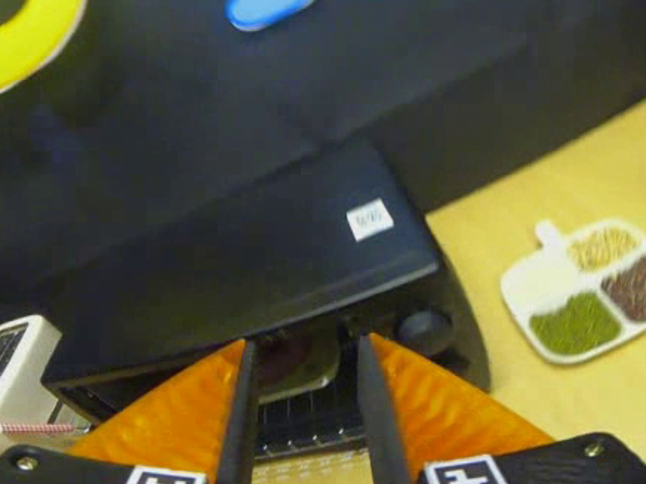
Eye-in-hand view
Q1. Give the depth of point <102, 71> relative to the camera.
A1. 44.2 cm.

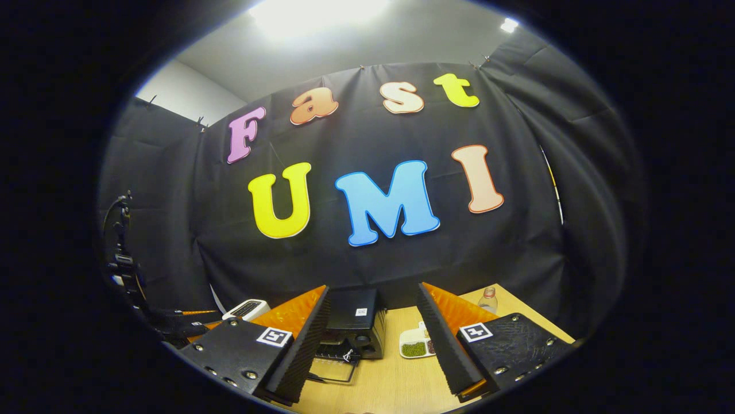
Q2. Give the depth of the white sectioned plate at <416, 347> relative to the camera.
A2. 37.9 cm.

